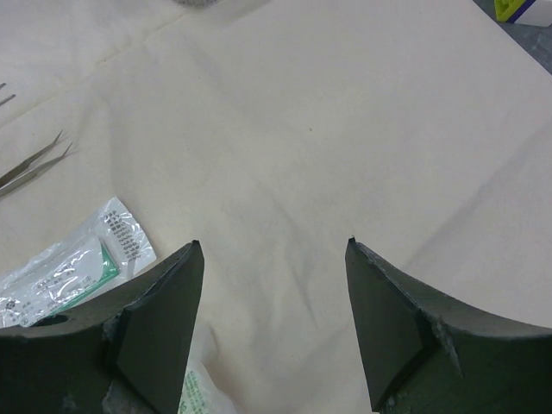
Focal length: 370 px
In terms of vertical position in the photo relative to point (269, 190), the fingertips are further down.
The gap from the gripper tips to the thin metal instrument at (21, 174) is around 0.241 metres.
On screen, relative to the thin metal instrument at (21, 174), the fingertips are lower.
